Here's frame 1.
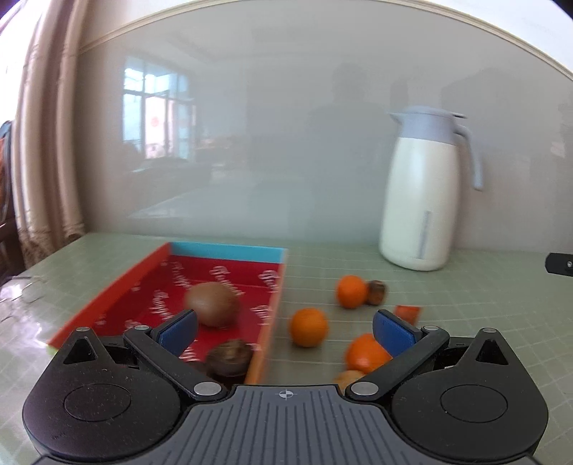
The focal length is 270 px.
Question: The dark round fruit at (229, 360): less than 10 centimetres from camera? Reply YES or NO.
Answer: NO.

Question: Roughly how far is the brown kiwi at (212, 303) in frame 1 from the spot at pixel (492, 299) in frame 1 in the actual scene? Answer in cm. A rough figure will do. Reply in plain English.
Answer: The segment joining the brown kiwi at (212, 303) in frame 1 and the spot at pixel (492, 299) in frame 1 has a length of 38 centimetres.

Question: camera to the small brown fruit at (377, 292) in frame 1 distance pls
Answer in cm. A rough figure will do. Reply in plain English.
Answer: The small brown fruit at (377, 292) in frame 1 is at a depth of 31 centimetres.

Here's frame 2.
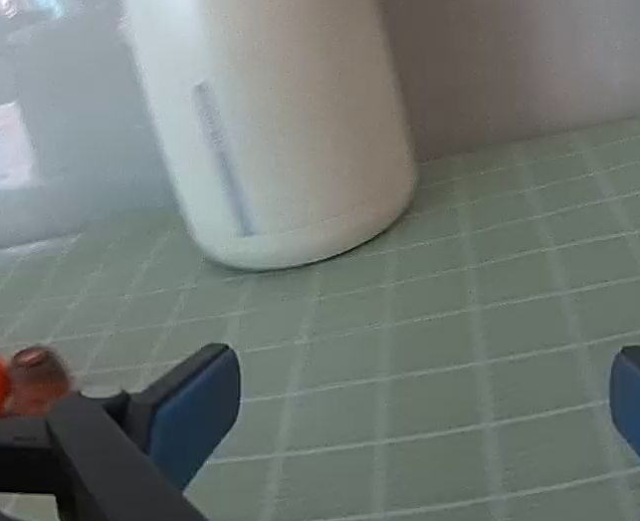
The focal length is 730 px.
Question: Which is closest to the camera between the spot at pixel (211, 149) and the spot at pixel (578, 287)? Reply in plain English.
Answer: Of the spot at pixel (211, 149) and the spot at pixel (578, 287), the lower depth value goes to the spot at pixel (578, 287).

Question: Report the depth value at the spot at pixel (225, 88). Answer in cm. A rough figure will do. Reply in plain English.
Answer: Looking through the camera, the spot at pixel (225, 88) is about 33 centimetres away.

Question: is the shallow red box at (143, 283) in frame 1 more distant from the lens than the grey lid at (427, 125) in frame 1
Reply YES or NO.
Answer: NO.

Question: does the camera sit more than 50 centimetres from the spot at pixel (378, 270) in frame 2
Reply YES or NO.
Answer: NO.

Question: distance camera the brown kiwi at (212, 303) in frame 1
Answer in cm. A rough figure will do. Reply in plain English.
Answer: The camera is separated from the brown kiwi at (212, 303) in frame 1 by 25 centimetres.

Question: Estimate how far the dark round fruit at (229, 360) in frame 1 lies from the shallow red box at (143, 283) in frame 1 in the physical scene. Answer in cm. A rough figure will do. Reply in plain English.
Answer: Going straight from the shallow red box at (143, 283) in frame 1 to the dark round fruit at (229, 360) in frame 1 covers 16 centimetres.

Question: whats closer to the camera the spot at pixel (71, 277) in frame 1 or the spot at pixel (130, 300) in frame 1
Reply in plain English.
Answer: Depth-wise, of the spot at pixel (71, 277) in frame 1 and the spot at pixel (130, 300) in frame 1, the nearer is the spot at pixel (130, 300) in frame 1.

